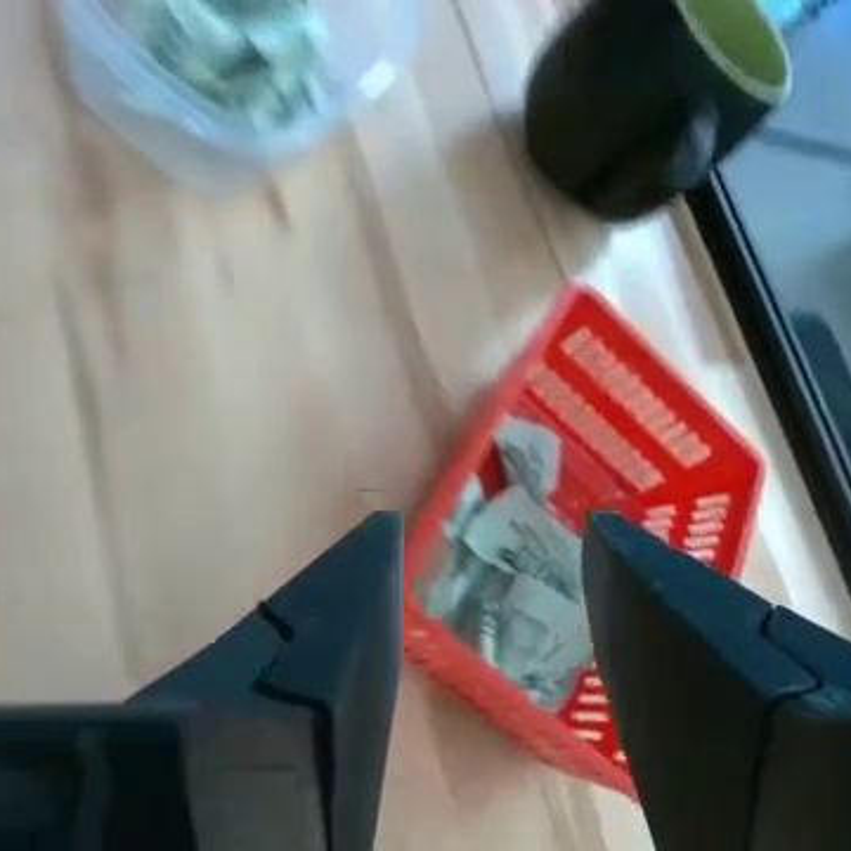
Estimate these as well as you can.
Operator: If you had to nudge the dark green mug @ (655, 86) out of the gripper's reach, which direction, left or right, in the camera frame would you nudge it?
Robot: right
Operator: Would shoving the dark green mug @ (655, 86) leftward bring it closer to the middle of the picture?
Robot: yes
